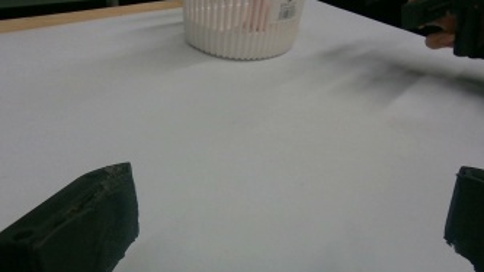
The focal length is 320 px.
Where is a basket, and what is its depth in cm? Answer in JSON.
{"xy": [244, 22], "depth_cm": 33.6}
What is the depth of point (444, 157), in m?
0.276
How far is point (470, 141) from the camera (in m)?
0.304
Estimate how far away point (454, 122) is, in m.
0.330
